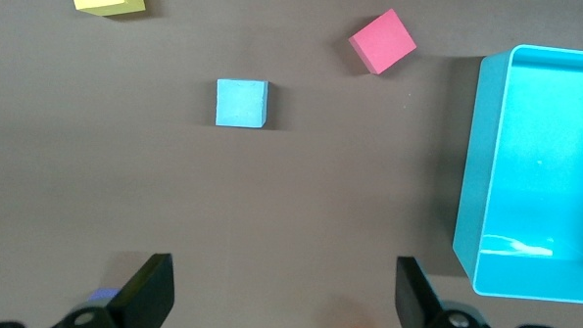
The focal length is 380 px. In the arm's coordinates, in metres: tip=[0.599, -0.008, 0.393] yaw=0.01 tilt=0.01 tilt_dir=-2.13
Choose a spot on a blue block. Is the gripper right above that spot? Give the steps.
Blue block: at (242, 98)
Going straight down, the gripper lands at: (304, 134)
Error right in the picture ≈ -0.078 m
Error up in the picture ≈ 0.058 m
Picture right, in the arm's axes = (cos(yaw), sin(yaw)) = (cos(0.01), sin(0.01)) = (1.000, 0.010)
Picture up, in the arm's axes = (-sin(yaw), cos(yaw)) = (-0.010, 1.000)
Move = error right × picture right + error up × picture up = -0.078 × (1.000, 0.010) + 0.058 × (-0.010, 1.000) = (-0.079, 0.057) m
Goal = tip + move = (0.599, -0.008) + (-0.079, 0.057) = (0.520, 0.049) m
Length of the move = √((-0.079)² + 0.057²) = 0.097 m
Lined up (within 0.02 m)? 0.097 ≥ 0.02, so no
